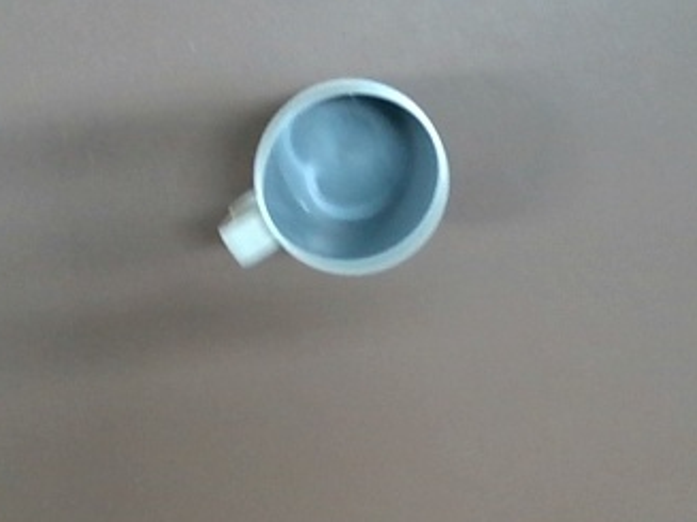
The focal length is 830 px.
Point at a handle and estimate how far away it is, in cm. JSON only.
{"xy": [244, 233], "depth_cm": 38.3}
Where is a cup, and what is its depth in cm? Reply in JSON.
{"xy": [348, 173], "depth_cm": 44.7}
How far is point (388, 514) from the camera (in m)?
0.507
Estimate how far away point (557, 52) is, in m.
0.430
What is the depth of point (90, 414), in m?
0.490
